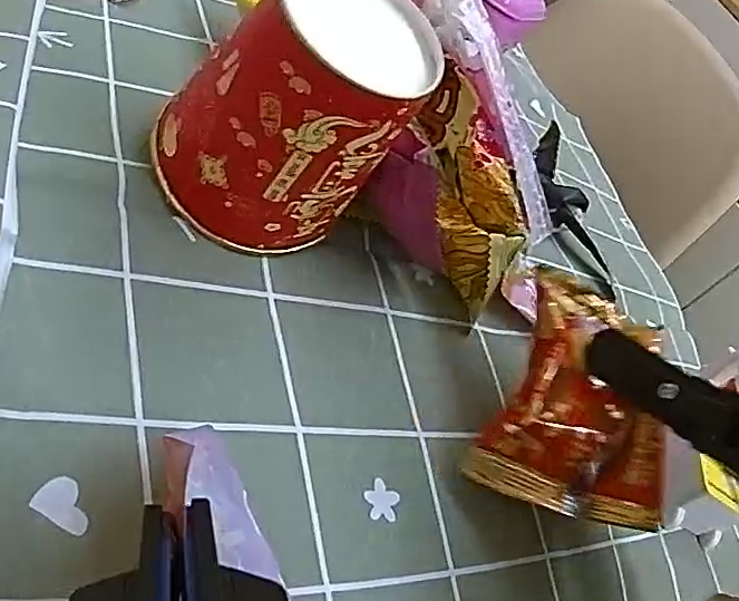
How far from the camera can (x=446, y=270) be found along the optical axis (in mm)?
279

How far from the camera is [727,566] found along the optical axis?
12.77 inches

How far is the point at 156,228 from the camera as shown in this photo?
212 millimetres

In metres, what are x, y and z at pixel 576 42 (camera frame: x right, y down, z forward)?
(0.329, -0.377, 0.945)

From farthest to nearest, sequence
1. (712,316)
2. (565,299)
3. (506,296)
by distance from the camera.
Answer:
(712,316) > (506,296) > (565,299)

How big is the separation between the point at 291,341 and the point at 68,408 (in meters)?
0.08

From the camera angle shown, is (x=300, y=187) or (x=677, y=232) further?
(x=677, y=232)

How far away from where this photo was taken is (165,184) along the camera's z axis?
0.22 m

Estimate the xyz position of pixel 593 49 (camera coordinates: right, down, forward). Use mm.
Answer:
(350, -364, 934)

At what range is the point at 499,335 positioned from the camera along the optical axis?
0.957 ft

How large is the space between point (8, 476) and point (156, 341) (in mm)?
61

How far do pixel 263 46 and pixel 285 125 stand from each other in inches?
0.88

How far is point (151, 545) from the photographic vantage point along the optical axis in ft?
0.33

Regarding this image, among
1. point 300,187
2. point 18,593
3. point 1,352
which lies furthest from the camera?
point 300,187

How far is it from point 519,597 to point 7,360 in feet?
0.60

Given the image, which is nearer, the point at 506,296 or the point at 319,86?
the point at 319,86

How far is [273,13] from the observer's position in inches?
6.61

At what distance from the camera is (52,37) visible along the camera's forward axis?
0.779 ft

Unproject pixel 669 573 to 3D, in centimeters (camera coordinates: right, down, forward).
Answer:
(15.0, 12.0, 28.5)

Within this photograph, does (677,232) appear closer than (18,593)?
No

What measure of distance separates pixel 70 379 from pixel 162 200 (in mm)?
78

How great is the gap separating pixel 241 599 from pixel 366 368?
0.15m

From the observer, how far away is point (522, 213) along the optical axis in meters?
0.28
